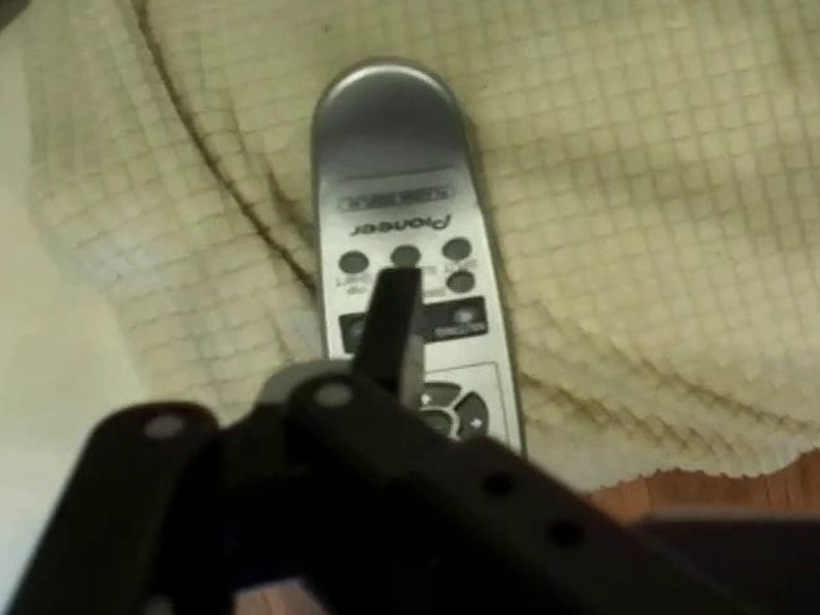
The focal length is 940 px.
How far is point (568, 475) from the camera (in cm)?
28.4
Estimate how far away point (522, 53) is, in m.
0.245
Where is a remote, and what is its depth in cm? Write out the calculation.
Pixel: (390, 151)
Endpoints: (321, 277), (495, 249)
Apparent size = √((495 - 321)² + (277 - 249)²) = 176 px
True size ≈ 4.1 cm
Distance from the camera = focal length · true size / apparent size = 940 · 4.1 / 176 = 21.9 cm
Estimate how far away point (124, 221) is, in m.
0.233
